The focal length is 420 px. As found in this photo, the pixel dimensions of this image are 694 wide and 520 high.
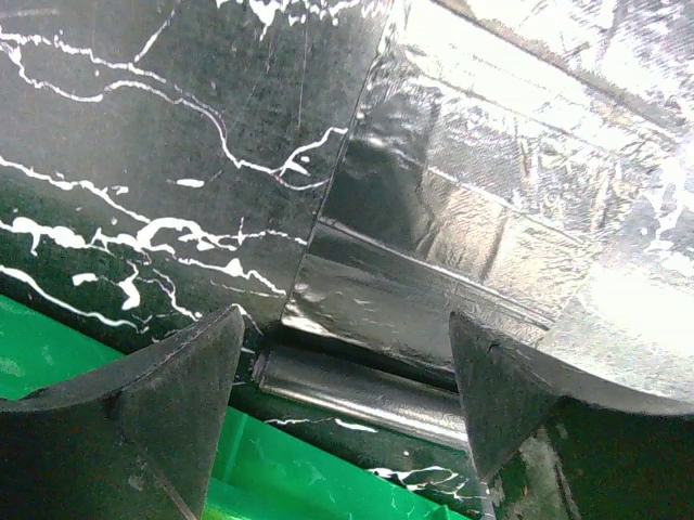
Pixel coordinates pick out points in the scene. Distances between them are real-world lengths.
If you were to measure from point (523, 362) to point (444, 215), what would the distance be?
3.41 inches

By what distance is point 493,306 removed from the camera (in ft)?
0.621

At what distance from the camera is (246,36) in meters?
0.143

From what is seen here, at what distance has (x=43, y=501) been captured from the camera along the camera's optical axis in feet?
0.192

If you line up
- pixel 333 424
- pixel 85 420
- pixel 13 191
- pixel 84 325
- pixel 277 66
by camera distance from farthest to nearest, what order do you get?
pixel 333 424
pixel 84 325
pixel 13 191
pixel 277 66
pixel 85 420

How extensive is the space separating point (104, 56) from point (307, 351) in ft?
0.460

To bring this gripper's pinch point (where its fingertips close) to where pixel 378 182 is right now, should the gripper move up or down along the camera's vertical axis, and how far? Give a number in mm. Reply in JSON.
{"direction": "up", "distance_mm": 51}

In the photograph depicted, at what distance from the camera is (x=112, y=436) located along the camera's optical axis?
69 mm

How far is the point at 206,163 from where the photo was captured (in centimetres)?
16.2

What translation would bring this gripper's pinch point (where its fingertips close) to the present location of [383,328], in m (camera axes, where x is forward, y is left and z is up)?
(0.046, -0.018, -0.011)

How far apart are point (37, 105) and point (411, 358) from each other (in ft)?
0.603

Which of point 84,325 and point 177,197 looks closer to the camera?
point 177,197

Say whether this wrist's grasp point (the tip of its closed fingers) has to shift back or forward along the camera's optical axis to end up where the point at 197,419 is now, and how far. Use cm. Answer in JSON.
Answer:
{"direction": "back", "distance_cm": 4.1}

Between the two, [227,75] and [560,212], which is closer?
[227,75]

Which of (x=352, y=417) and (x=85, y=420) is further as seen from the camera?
(x=352, y=417)

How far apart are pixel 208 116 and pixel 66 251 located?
8.8 cm

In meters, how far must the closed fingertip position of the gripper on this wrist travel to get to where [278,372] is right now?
0.053

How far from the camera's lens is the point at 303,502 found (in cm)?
18.7

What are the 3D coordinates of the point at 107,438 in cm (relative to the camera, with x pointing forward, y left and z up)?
(6.8, 3.9, -2.8)

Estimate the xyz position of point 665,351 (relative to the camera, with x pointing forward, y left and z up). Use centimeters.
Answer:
(20.0, -15.1, -4.2)

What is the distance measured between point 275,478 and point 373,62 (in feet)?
0.579

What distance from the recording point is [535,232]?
6.83 inches

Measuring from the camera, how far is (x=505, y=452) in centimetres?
9.7

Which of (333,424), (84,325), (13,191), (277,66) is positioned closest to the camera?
(277,66)

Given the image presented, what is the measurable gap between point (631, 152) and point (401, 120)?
89 mm

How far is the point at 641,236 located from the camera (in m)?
0.174

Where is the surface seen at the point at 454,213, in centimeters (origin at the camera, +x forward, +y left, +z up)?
(17.0, -4.3, 2.0)
